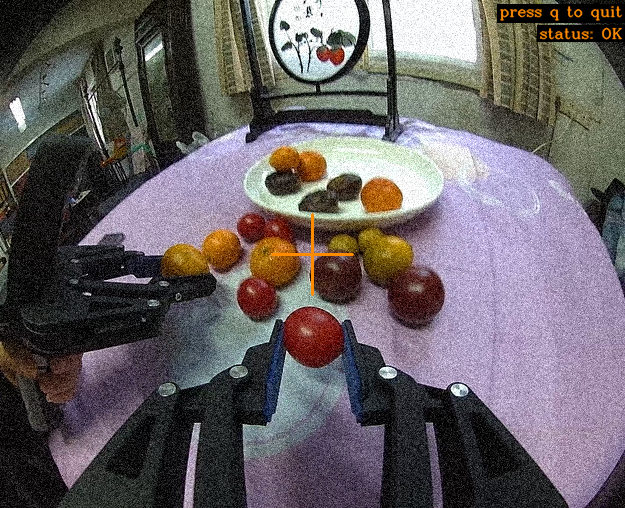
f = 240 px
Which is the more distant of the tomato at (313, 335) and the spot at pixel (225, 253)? the spot at pixel (225, 253)
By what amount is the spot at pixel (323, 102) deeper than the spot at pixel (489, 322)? 33.5 inches
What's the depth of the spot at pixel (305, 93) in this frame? 17.6 inches
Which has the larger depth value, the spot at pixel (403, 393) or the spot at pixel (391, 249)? the spot at pixel (391, 249)
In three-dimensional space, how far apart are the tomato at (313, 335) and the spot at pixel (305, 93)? 21.6 inches
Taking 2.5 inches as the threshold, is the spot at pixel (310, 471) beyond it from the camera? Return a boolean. true
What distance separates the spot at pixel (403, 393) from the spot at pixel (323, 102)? 50.1 inches
